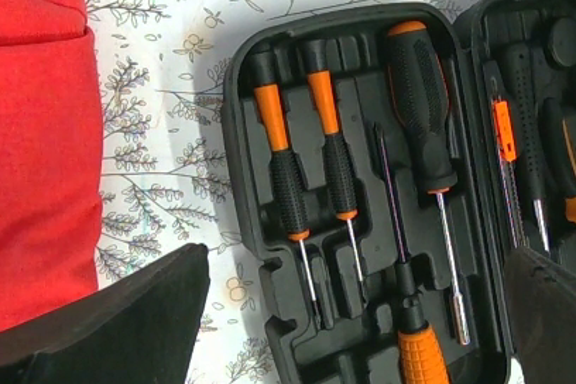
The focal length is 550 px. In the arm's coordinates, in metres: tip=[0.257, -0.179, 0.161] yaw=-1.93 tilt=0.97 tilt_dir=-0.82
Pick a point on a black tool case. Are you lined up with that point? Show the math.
Black tool case: pixel (340, 379)
Where the gripper would land if lowered straight down: (196, 211)
Gap right in the picture ≈ 0.070 m
Gap up in the picture ≈ -0.092 m
Picture right, in the arm's axes = (cos(yaw), sin(yaw)) = (cos(-1.93), sin(-1.93)) = (-0.352, -0.936)
Picture up, in the arm's axes = (-sin(yaw), cos(yaw)) = (0.936, -0.352)
Move = gap right × picture right + gap up × picture up = 0.070 × (-0.352, -0.936) + (-0.092) × (0.936, -0.352) = (-0.111, -0.033) m
Goal = tip + move = (0.257, -0.179) + (-0.111, -0.033) = (0.146, -0.212) m
Distance to move = √((-0.111)² + (-0.033)²) = 0.116 m
Lined up (within 0.02 m)? 0.116 ≥ 0.02, so no
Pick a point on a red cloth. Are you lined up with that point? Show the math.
Red cloth: pixel (4, 71)
Where the gripper would land if lowered straight down: (196, 211)
Gap right in the picture ≈ -0.079 m
Gap up in the picture ≈ 0.058 m
Picture right, in the arm's axes = (cos(yaw), sin(yaw)) = (cos(-1.93), sin(-1.93)) = (-0.352, -0.936)
Picture up, in the arm's axes = (-sin(yaw), cos(yaw)) = (0.936, -0.352)
Move = gap right × picture right + gap up × picture up = -0.079 × (-0.352, -0.936) + 0.058 × (0.936, -0.352) = (0.082, 0.054) m
Goal = tip + move = (0.257, -0.179) + (0.082, 0.054) = (0.339, -0.125) m
Distance to move = √(0.082² + 0.054²) = 0.098 m
Lined up (within 0.02 m)? 0.098 ≥ 0.02, so no
